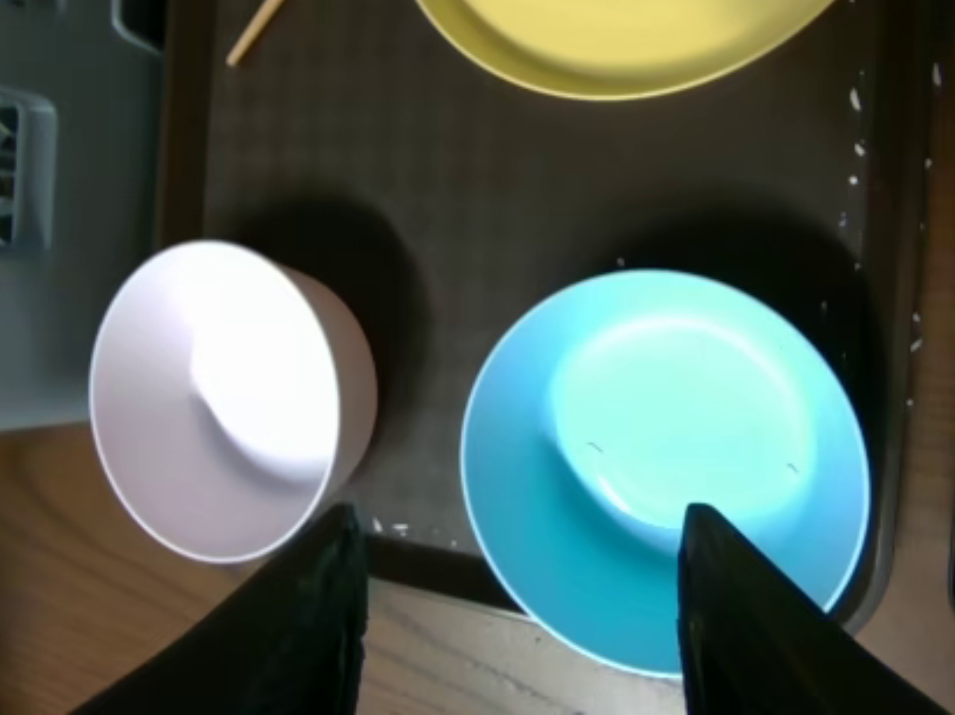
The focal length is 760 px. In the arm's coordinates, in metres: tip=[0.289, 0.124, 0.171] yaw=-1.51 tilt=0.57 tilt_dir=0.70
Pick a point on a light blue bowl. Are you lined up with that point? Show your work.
Light blue bowl: at (655, 404)
Going straight down, the gripper lands at: (698, 406)
Gap right in the picture ≈ -0.015 m
Gap up in the picture ≈ 0.000 m
Picture right, in the arm's axes = (cos(yaw), sin(yaw)) = (cos(-1.51), sin(-1.51)) = (0.061, -0.998)
Picture up, in the arm's axes = (-sin(yaw), cos(yaw)) = (0.998, 0.061)
Move = gap right × picture right + gap up × picture up = -0.015 × (0.061, -0.998) + 0.000 × (0.998, 0.061) = (-0.001, 0.015) m
New position = tip + move = (0.289, 0.124) + (-0.001, 0.015) = (0.288, 0.139) m
Distance to move = √((-0.001)² + 0.015²) = 0.015 m
Lined up (within 0.02 m)? 0.015 < 0.02, so yes
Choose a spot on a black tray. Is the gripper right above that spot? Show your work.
Black tray: at (450, 189)
Going straight down, the gripper lands at: (698, 406)
Gap right in the picture ≈ -0.095 m
Gap up in the picture ≈ 0.079 m
Picture right, in the arm's axes = (cos(yaw), sin(yaw)) = (cos(-1.51), sin(-1.51)) = (0.061, -0.998)
Picture up, in the arm's axes = (-sin(yaw), cos(yaw)) = (0.998, 0.061)
Move = gap right × picture right + gap up × picture up = -0.095 × (0.061, -0.998) + 0.079 × (0.998, 0.061) = (0.073, 0.100) m
New position = tip + move = (0.289, 0.124) + (0.073, 0.100) = (0.362, 0.224) m
Distance to move = √(0.073² + 0.100²) = 0.124 m
Lined up (within 0.02 m)? 0.124 ≥ 0.02, so no
